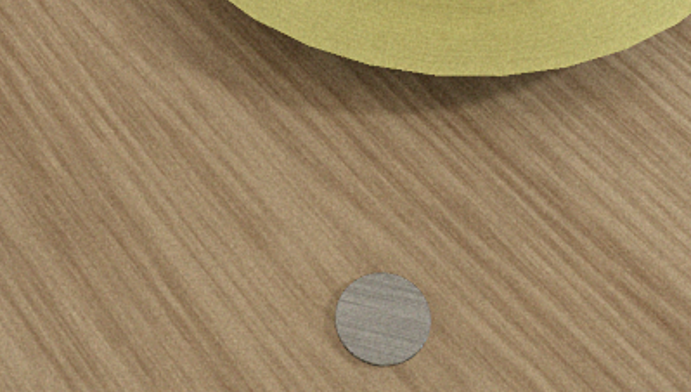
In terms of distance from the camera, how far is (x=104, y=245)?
216mm

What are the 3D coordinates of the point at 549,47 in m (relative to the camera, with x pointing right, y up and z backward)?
(0.051, 0.037, -0.226)

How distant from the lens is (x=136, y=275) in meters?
0.213

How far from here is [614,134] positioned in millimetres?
232

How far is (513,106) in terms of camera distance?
0.236 metres

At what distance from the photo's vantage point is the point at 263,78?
238 mm

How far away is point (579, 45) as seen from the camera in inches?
8.87

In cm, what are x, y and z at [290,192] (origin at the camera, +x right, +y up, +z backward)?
(-1.4, 0.1, -22.3)

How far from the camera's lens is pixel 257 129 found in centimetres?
23.1

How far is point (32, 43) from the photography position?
24.2cm

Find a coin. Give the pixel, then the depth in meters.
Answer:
(384, 320), 0.207 meters

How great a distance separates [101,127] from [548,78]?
11.9cm
